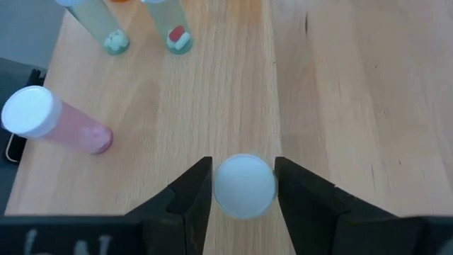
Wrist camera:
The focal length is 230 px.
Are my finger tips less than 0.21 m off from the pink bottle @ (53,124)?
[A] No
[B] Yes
B
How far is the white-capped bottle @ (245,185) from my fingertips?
0.5 in
